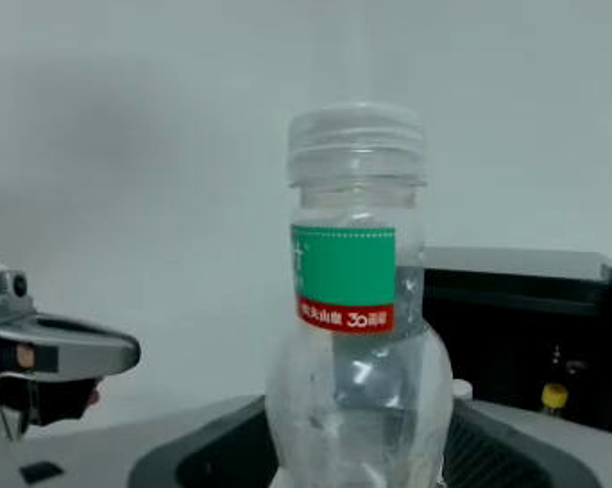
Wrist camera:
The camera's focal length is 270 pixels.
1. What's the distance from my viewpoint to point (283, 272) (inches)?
29.7 inches
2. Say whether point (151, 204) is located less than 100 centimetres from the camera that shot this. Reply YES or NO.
YES
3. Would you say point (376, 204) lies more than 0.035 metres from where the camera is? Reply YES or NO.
YES
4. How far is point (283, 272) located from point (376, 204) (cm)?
70.0 centimetres
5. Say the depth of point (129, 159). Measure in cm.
52.4 centimetres
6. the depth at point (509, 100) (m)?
0.443 metres
